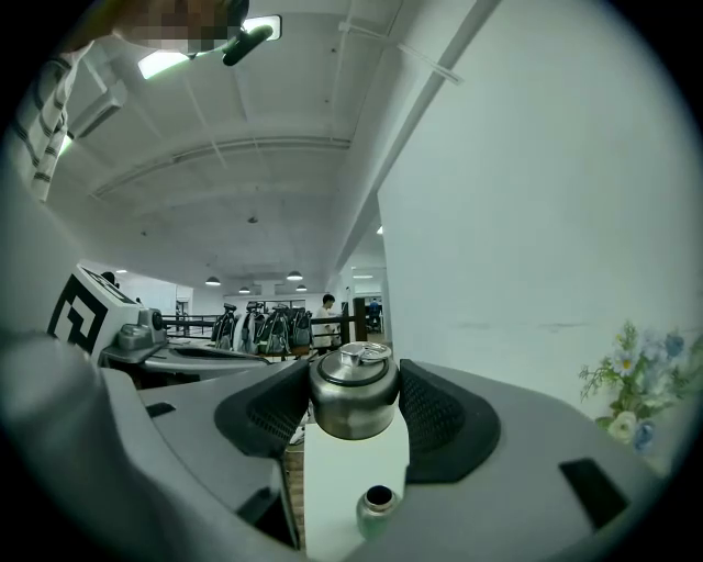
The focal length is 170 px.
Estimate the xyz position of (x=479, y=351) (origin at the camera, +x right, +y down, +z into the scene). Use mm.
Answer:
(449, 252, 475)

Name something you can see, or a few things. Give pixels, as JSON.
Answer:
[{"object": "bottle", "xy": [378, 512]}]

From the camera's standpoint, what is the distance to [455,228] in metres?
0.590

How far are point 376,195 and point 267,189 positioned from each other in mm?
2624

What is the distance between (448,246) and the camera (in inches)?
24.99

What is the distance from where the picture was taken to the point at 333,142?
195.6cm

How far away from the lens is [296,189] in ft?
9.982

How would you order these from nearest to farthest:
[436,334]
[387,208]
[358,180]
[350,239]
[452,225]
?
[452,225] → [436,334] → [387,208] → [358,180] → [350,239]

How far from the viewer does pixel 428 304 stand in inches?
30.59

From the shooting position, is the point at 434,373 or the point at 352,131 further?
the point at 352,131

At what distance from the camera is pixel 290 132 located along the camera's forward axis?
1713 millimetres

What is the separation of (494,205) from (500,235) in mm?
100

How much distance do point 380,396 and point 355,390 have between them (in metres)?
0.014

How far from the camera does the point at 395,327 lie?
1.131m

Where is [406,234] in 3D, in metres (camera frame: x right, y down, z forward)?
(0.331, -0.283, 0.961)

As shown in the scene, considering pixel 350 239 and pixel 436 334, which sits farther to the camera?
pixel 350 239

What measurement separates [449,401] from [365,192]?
172.8 cm

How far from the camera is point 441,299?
2.271 feet
